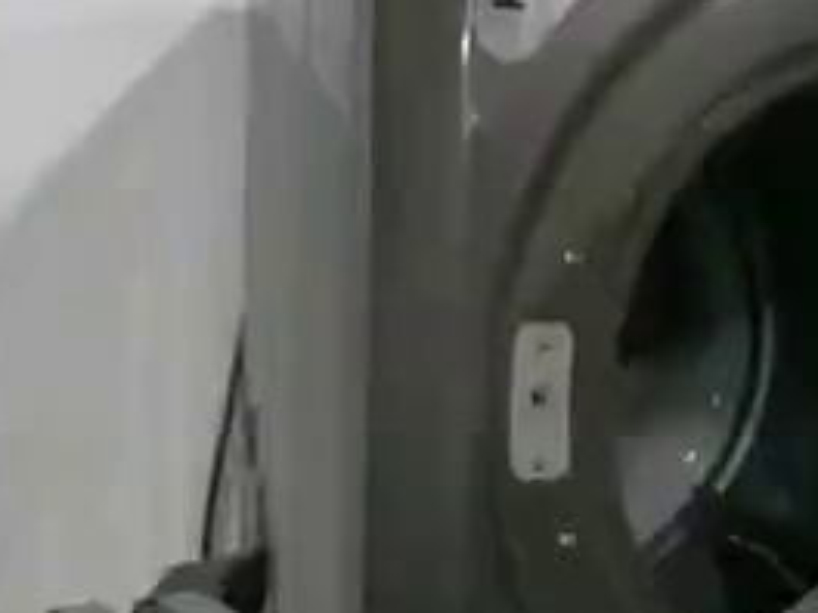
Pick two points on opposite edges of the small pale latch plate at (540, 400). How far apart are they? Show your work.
True span: about 8.6 cm
Opposite edges: (539, 481), (543, 324)
Apparent span = sqrt((543 - 539)^2 + (481 - 324)^2) = 157 px
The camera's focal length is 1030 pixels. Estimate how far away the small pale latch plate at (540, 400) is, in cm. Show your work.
Depth = focal length * true span / apparent span = 1030 * 8.6 / 157 = 56.4 cm
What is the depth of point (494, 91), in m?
0.553
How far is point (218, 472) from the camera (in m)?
1.182
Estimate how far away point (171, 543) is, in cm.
116.9
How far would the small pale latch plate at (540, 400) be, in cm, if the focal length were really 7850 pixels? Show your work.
Depth = focal length * true span / apparent span = 7850 * 8.6 / 157 = 430.0 cm
